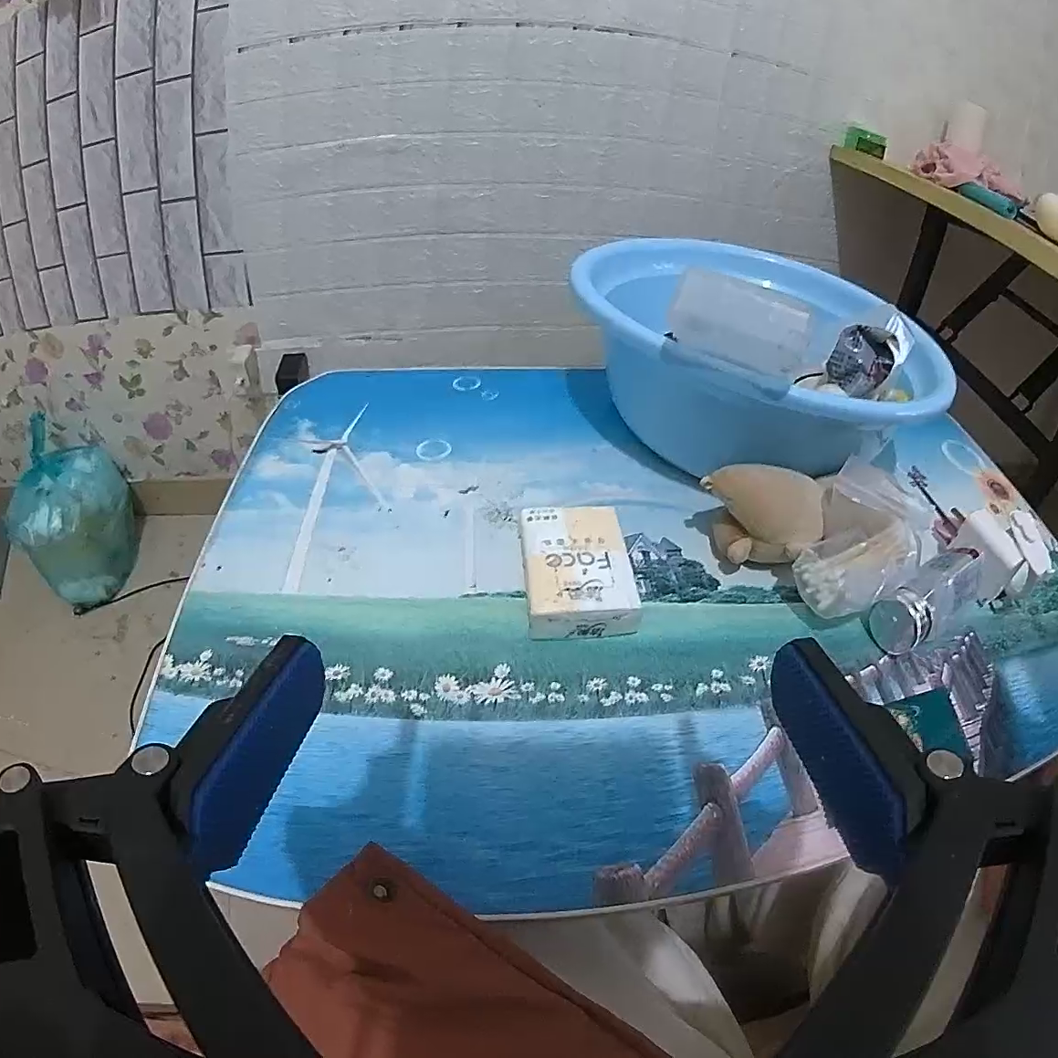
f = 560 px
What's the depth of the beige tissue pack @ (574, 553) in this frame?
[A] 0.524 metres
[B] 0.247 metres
B
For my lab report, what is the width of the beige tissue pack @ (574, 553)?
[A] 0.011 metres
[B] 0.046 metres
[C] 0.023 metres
B
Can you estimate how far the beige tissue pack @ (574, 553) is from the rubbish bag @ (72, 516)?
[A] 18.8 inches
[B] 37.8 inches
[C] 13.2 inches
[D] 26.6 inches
B
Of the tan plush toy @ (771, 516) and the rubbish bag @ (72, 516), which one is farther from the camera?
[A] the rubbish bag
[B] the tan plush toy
A
